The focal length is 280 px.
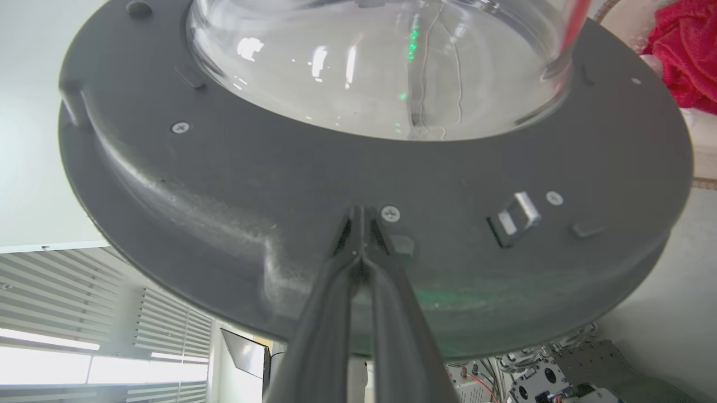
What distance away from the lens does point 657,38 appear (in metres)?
0.33
